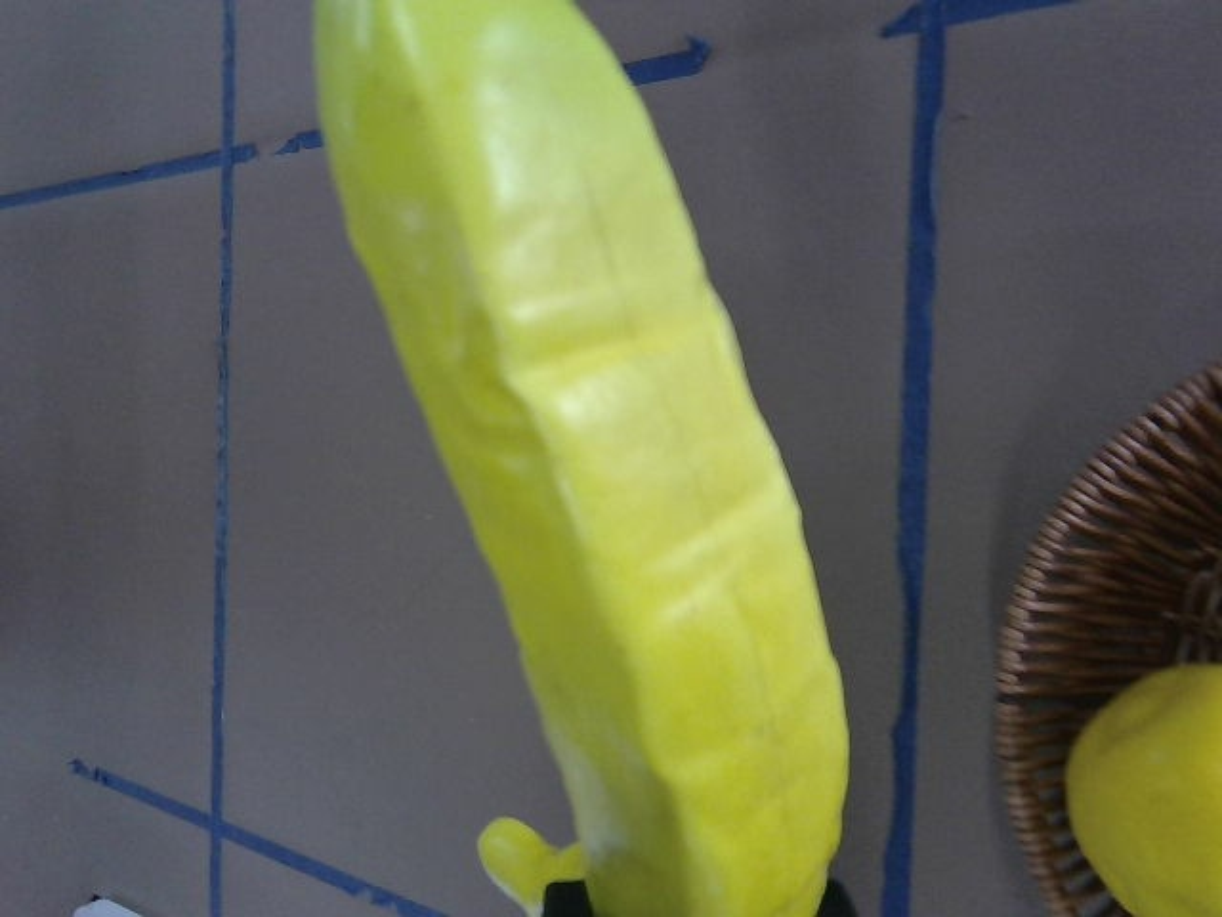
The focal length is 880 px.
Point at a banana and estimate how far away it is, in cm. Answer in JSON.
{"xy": [524, 239], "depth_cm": 10.5}
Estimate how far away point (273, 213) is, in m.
0.496
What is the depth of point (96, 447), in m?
0.593
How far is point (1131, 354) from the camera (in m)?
0.284
